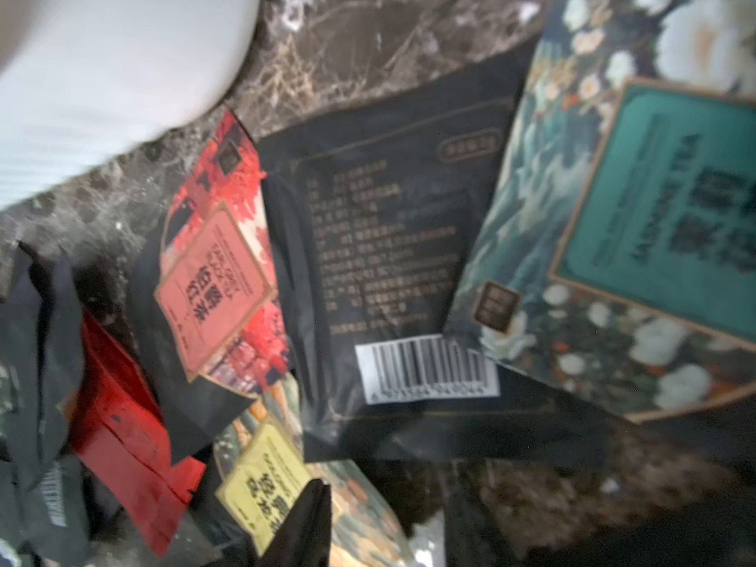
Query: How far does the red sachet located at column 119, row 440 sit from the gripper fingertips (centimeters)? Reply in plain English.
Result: My estimate: 11.8 cm.
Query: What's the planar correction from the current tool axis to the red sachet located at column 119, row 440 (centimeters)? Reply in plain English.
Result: It's 10.9 cm to the left and 2.7 cm down in the gripper's frame.
